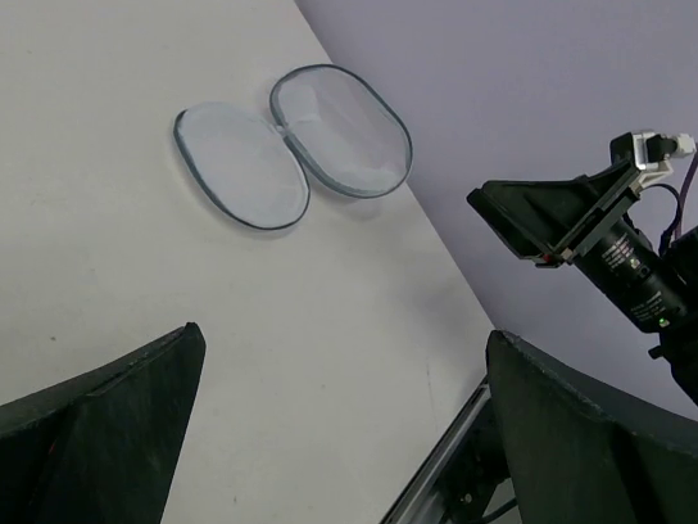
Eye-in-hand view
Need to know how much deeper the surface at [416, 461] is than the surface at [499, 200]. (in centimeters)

12.0

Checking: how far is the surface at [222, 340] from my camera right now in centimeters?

44.7

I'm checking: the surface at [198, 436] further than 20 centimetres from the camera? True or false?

true

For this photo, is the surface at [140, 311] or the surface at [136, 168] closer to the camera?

surface at [140, 311]

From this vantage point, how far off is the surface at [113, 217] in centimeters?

43.0

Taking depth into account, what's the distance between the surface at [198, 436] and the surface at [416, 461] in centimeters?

26.1

